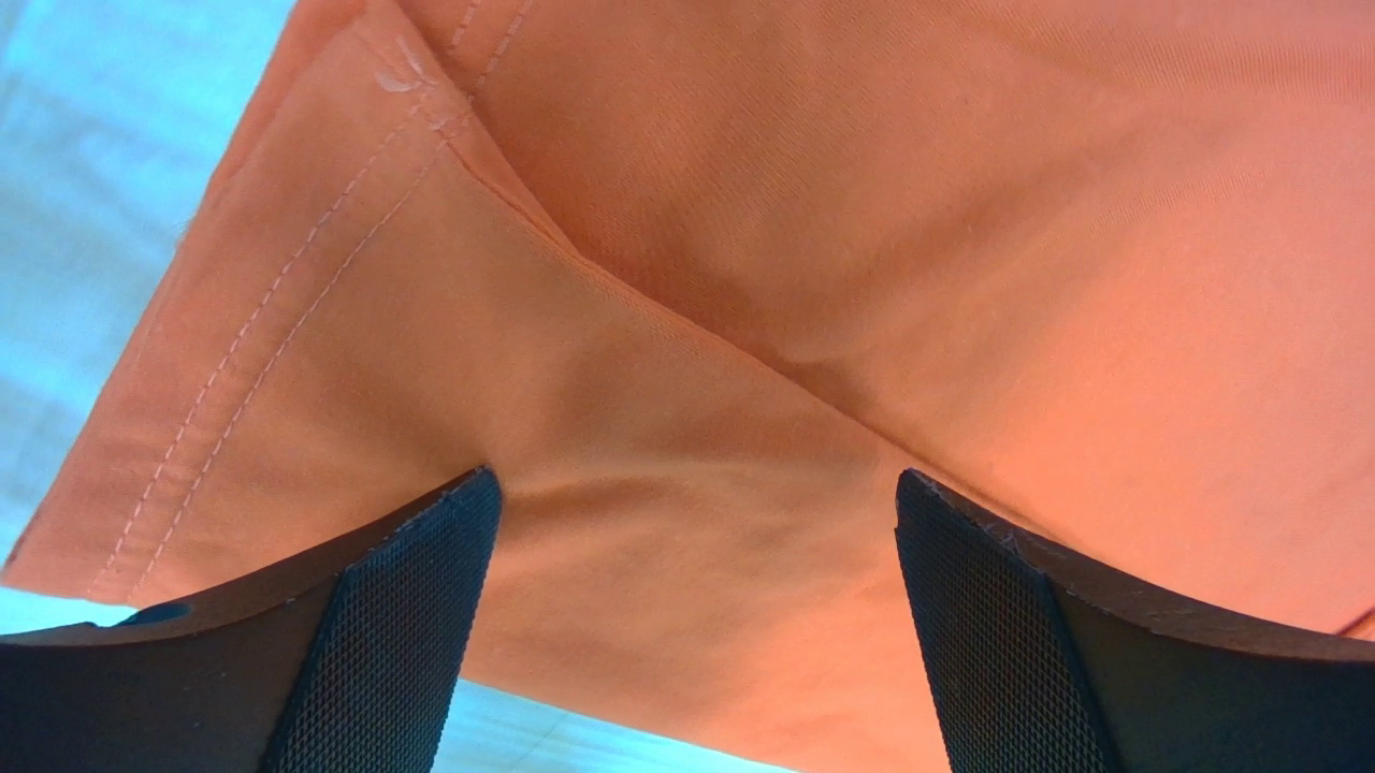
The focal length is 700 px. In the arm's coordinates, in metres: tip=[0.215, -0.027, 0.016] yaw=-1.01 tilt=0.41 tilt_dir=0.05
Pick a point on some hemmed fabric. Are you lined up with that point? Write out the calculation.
Hemmed fabric: pixel (694, 403)
Spot straight below the gripper: (686, 460)
Error right in the image ≈ 0.002 m
Error up in the image ≈ 0.015 m
Image right, in the arm's axes = (cos(yaw), sin(yaw)) = (cos(-1.01), sin(-1.01)) = (0.532, -0.847)
Image up, in the arm's axes = (-sin(yaw), cos(yaw)) = (0.847, 0.532)
Move = error right × image right + error up × image up = 0.002 × (0.532, -0.847) + 0.015 × (0.847, 0.532) = (0.014, 0.006) m
Target = tip + move = (0.215, -0.027) + (0.014, 0.006) = (0.229, -0.021) m
Distance to move = √(0.014² + 0.006²) = 0.015 m
Lined up (within 0.02 m)? 0.015 < 0.02, so yes
